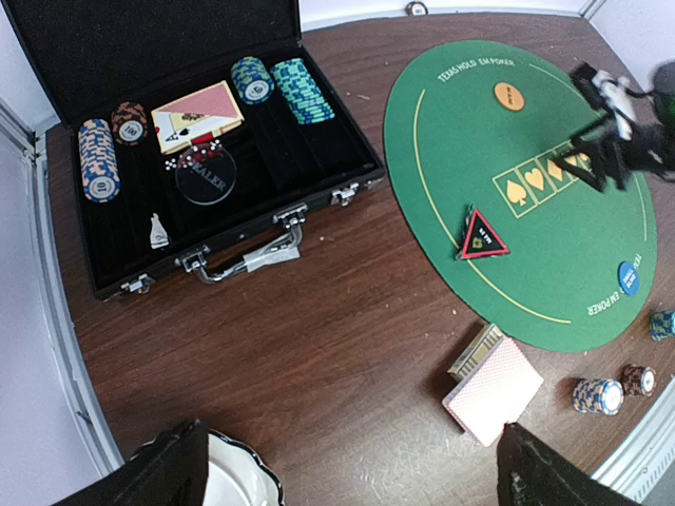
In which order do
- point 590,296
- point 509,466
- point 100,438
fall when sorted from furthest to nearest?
1. point 590,296
2. point 100,438
3. point 509,466

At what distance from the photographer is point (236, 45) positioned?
1.134ft

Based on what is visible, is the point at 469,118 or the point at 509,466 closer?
the point at 509,466

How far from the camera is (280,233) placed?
1.120 ft

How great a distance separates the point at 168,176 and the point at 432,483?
1.315 ft

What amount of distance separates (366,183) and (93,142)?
289mm

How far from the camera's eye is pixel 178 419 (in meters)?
0.284

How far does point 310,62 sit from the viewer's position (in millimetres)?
360

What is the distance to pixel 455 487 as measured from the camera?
303mm

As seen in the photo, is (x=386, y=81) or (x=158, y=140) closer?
(x=158, y=140)

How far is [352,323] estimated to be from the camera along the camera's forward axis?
1.088 feet

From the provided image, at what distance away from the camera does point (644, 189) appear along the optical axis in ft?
1.488

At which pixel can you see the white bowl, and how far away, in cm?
(237, 477), 22.6 cm

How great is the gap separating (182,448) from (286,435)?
24.2 cm

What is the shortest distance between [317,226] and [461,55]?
0.350 metres

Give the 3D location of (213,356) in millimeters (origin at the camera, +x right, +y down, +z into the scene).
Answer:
(-122, 86, 304)

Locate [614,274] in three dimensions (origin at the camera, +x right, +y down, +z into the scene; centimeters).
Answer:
(36.9, 1.5, 39.5)

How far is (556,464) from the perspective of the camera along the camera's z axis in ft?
0.211
